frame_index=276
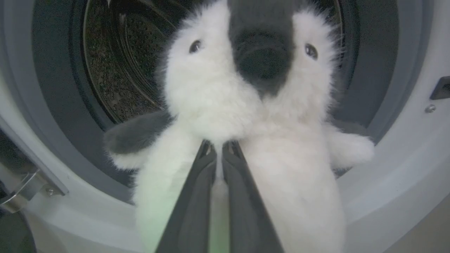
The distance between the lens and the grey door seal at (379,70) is 15.1 cm.
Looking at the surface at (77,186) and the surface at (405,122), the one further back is the surface at (77,186).
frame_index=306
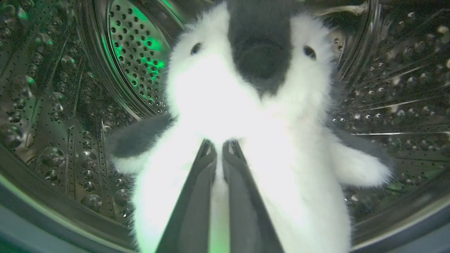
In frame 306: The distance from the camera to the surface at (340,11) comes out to 31.6 cm.
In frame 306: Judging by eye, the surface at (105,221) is 14.9 cm from the camera.
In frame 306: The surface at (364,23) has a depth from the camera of 30.9 cm.
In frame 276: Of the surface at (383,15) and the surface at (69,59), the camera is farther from the surface at (69,59).
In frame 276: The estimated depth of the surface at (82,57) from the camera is 17.7 cm.
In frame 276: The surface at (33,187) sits 16.7 cm from the camera.
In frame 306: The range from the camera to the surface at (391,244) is 11.5 cm.
